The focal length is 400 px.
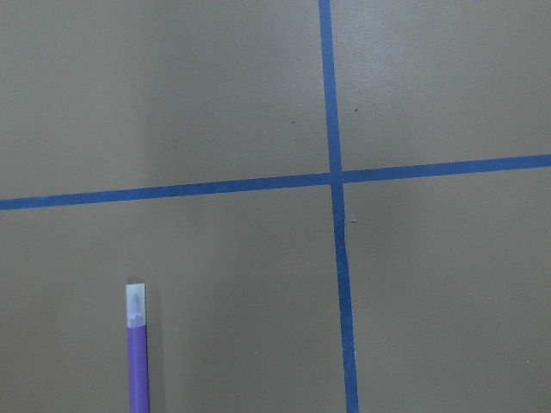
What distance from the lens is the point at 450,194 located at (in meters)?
0.33

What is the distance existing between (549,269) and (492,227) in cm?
5.4

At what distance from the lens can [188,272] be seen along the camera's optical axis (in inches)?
13.63

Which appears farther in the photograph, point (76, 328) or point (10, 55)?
point (10, 55)

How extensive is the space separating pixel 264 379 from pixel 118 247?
172 mm

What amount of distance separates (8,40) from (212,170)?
245 millimetres

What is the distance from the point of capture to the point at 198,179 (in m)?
0.35

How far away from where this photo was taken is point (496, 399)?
0.31m

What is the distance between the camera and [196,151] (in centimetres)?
35.4

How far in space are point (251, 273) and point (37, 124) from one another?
24.7cm

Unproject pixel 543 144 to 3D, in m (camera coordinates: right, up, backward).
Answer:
(0.218, 0.050, -0.322)

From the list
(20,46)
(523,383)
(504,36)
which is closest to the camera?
(523,383)

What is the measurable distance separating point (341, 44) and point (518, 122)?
16.1 cm

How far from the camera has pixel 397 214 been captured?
331mm

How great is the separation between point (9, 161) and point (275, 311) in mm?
287

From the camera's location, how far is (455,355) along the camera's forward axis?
0.32m

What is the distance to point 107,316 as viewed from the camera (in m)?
0.35

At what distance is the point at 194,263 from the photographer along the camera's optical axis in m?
0.35

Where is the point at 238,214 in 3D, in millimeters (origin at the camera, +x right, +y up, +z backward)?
(-32, -8, -345)

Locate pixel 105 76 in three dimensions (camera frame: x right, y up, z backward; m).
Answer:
(-0.159, 0.120, -0.370)

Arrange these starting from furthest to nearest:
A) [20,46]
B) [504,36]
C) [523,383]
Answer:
[20,46]
[504,36]
[523,383]

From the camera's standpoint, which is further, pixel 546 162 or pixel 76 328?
pixel 76 328

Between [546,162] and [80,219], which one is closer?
[546,162]
